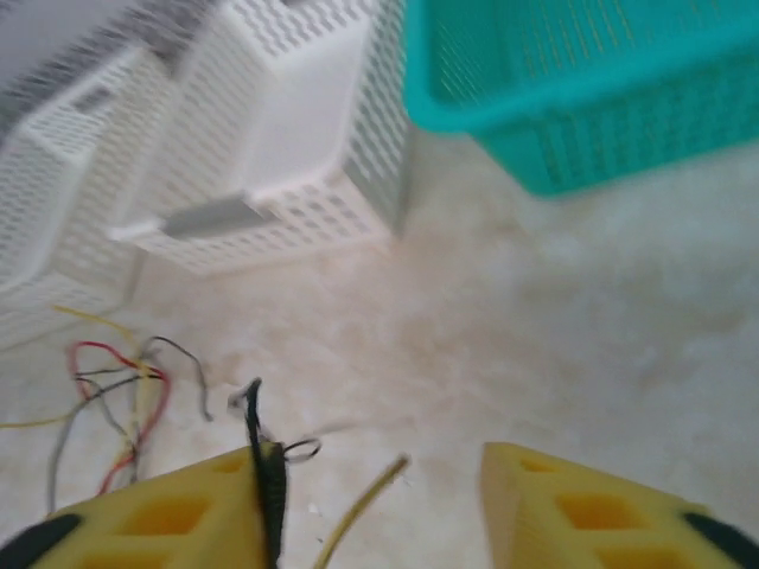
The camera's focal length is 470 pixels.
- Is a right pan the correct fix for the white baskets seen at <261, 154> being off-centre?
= no
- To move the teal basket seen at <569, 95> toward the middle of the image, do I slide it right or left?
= left
